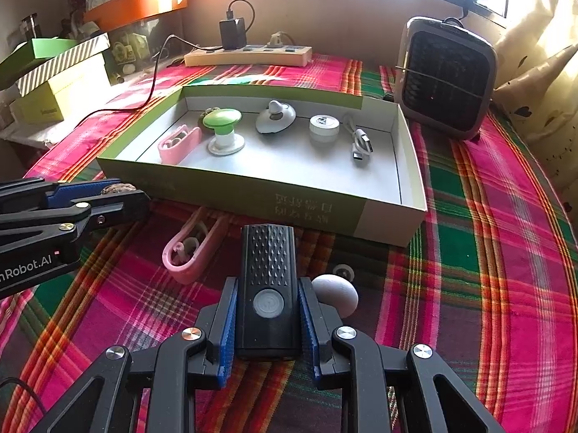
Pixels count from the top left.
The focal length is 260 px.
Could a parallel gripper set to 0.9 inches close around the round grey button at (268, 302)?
Yep
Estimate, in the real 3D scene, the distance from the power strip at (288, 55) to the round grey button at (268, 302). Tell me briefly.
Straight line: 17 inches.
